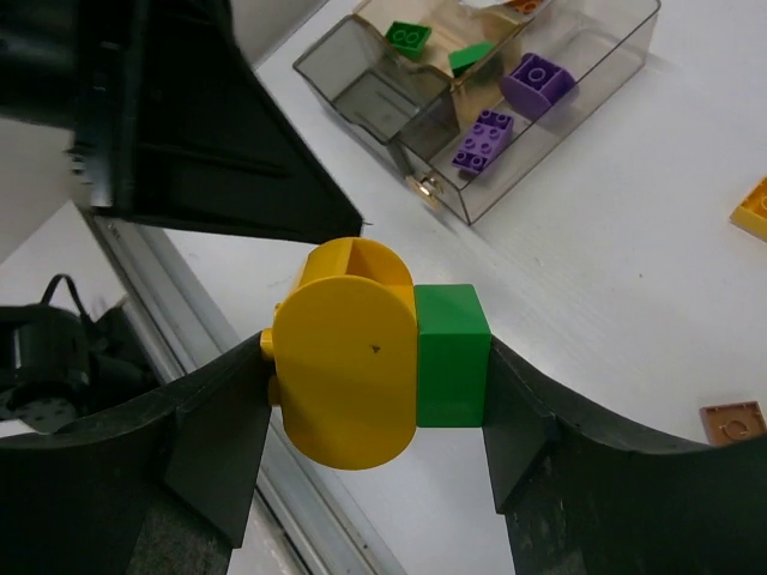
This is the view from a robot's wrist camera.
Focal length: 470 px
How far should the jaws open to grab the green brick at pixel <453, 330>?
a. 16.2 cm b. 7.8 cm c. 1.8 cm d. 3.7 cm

c.

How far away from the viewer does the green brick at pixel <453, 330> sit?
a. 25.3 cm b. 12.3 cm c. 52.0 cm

b.

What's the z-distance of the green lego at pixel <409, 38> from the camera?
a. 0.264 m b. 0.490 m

b.

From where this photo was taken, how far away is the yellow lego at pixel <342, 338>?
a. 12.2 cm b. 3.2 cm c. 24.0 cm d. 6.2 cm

a.

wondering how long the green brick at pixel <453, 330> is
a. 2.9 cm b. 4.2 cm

b.

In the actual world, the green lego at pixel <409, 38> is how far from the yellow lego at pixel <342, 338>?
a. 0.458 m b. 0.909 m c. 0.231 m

a.

